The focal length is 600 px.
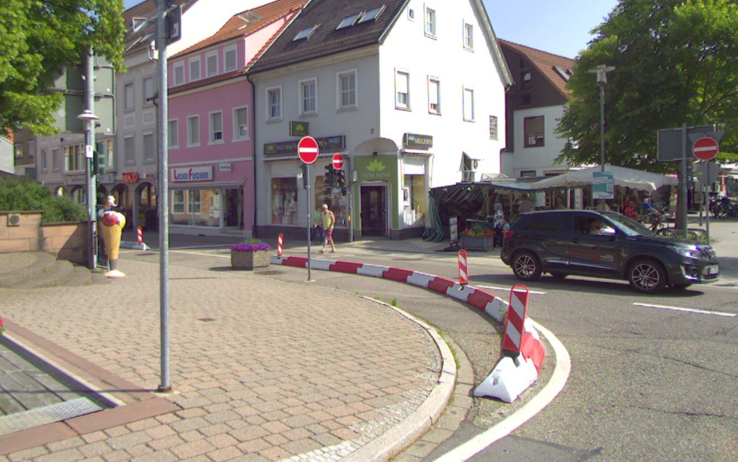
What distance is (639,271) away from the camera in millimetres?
12749

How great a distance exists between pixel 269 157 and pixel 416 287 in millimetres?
16275

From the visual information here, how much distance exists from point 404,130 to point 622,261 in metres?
13.2

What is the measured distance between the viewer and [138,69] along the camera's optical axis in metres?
34.9

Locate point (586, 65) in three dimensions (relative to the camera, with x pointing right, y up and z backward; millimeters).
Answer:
(7813, 5834, -23139)

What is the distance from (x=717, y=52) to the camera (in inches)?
904

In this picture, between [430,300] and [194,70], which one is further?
[194,70]

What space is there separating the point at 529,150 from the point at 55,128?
28.1 m

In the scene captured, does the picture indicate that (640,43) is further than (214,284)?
Yes

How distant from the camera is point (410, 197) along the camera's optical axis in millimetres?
26563

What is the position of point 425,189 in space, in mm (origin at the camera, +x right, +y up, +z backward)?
(2363, 1747, -26857)

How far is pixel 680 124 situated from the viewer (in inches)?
853

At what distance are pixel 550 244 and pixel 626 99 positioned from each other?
10146 millimetres

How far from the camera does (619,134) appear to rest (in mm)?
23584

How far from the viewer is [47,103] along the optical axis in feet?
42.0

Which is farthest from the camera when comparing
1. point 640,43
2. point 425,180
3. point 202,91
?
point 202,91

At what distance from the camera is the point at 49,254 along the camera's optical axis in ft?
43.7

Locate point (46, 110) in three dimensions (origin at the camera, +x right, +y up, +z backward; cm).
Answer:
(-741, 266, -1284)

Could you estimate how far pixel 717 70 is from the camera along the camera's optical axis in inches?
879

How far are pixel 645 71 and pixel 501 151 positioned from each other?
1080cm

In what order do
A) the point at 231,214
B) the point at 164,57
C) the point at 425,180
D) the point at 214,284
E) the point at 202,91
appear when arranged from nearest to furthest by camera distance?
1. the point at 164,57
2. the point at 214,284
3. the point at 425,180
4. the point at 202,91
5. the point at 231,214

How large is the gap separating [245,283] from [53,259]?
14.2 ft

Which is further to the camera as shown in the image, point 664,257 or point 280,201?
point 280,201
